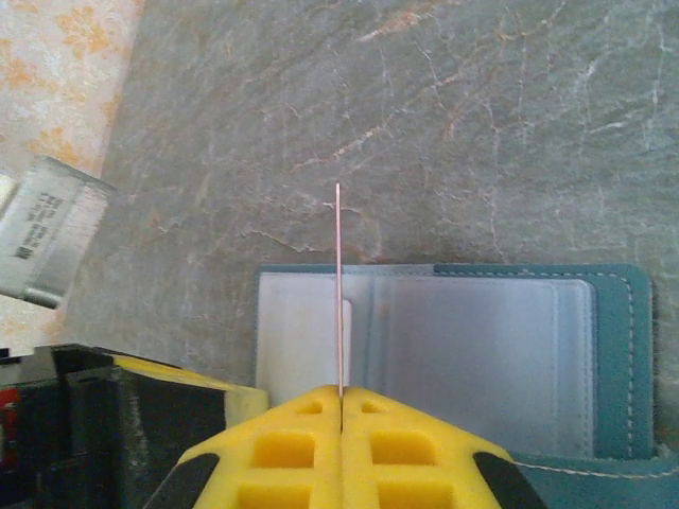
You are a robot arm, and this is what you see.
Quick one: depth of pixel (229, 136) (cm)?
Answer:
Close to 26.1 centimetres.
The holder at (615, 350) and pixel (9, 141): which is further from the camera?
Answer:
Pixel (9, 141), by depth.
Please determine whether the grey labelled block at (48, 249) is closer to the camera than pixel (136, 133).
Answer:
yes
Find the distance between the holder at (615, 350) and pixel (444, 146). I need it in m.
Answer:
Just about 0.085 metres.
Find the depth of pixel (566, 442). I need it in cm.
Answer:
10.9 centimetres.
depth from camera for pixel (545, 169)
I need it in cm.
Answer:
It's roughly 12.5 centimetres from the lens.
